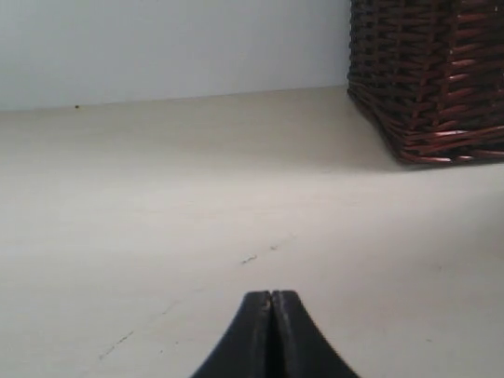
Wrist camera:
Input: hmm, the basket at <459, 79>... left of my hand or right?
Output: Right
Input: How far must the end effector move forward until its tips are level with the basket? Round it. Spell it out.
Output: Thirty-three centimetres
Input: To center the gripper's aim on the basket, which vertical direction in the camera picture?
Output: Up
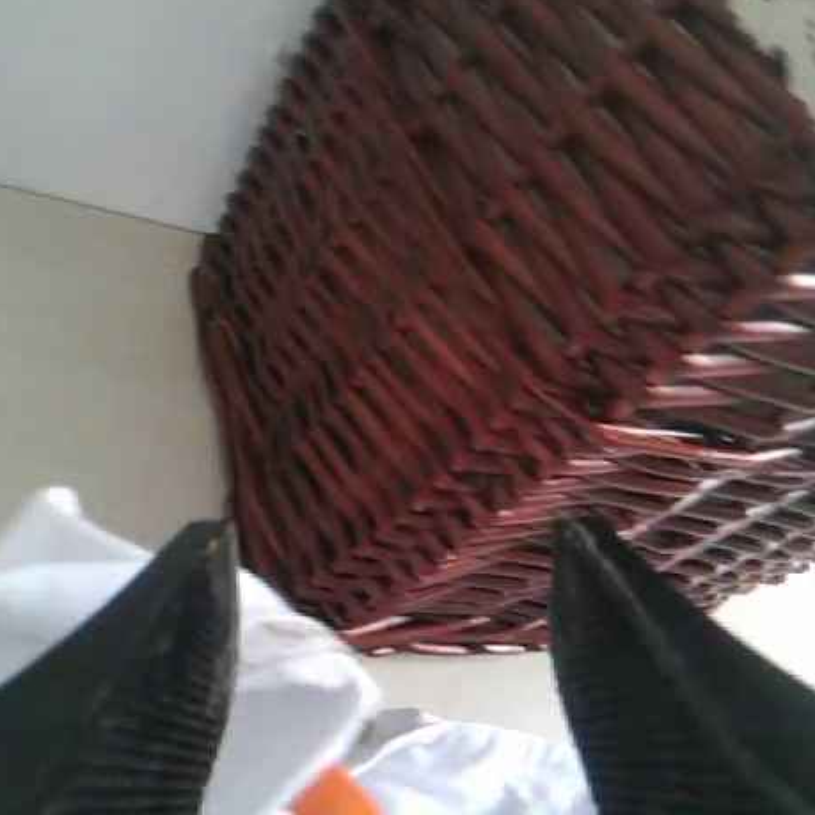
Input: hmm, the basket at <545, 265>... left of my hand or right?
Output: Right
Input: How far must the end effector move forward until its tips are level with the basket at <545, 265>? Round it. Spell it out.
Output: Thirteen centimetres
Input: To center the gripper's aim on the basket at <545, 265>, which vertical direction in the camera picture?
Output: Up
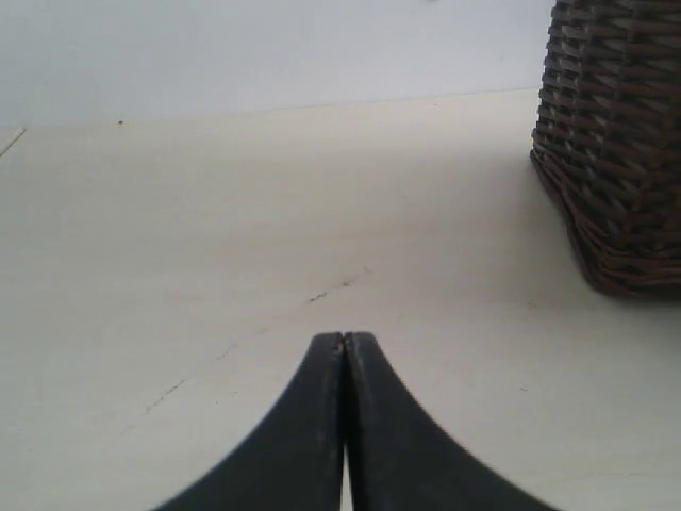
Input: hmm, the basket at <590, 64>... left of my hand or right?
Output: Right
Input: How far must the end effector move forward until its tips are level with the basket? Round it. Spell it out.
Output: Thirty centimetres
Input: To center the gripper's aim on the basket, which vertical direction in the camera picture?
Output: Up
